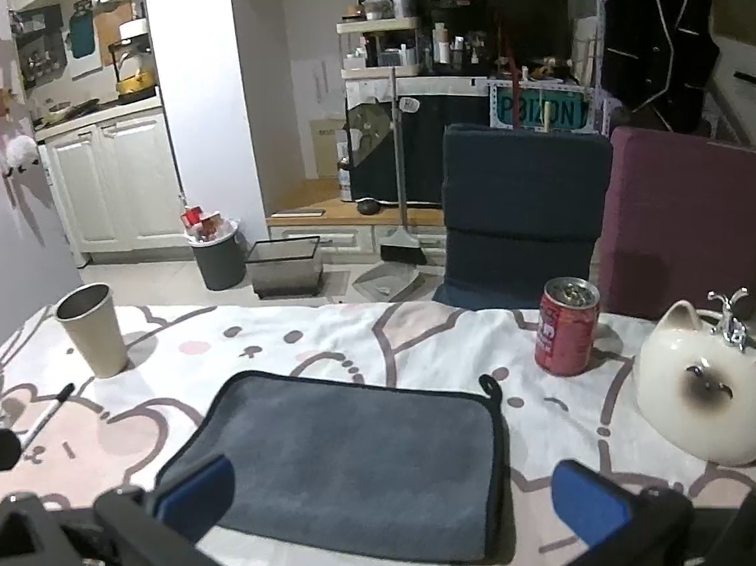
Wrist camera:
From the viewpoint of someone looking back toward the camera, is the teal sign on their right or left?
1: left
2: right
1
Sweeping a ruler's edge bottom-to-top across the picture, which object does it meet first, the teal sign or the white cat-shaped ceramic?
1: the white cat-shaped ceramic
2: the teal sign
1
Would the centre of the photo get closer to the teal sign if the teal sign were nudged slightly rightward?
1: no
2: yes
1
